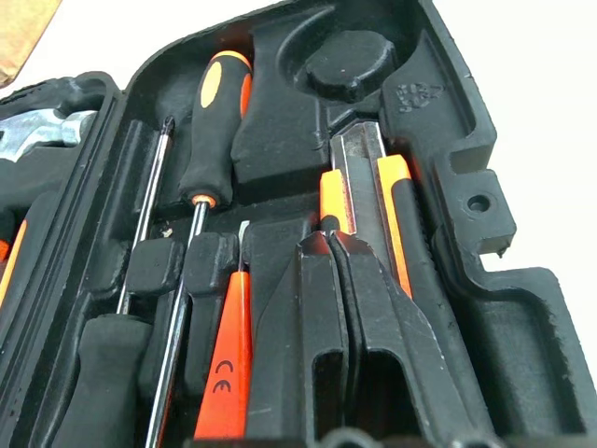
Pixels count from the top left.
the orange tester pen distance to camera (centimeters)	10
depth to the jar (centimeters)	not in view
